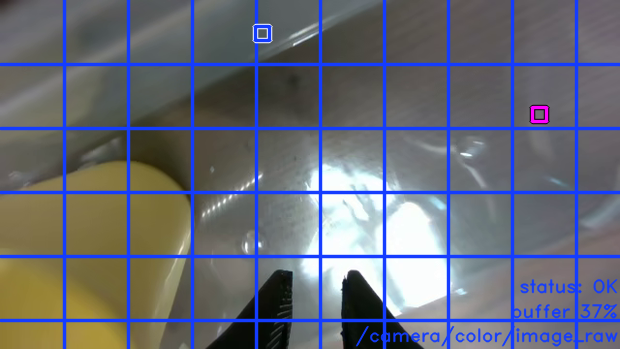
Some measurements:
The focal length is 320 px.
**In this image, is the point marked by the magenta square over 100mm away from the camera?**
Yep.

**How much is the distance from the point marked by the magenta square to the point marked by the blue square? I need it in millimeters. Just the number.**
130

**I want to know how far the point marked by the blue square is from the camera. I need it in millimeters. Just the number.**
126

